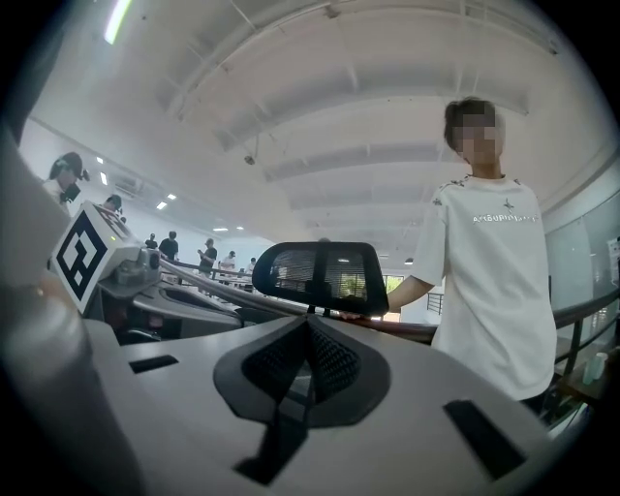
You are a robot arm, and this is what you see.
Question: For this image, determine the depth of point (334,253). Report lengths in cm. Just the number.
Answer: 39.1

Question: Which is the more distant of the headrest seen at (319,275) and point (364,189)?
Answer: point (364,189)

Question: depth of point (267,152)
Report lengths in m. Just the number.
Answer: 3.022

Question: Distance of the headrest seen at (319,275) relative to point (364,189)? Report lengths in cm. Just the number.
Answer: 404.2

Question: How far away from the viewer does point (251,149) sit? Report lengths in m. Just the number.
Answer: 2.825

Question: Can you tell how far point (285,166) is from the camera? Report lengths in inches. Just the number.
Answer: 136.8

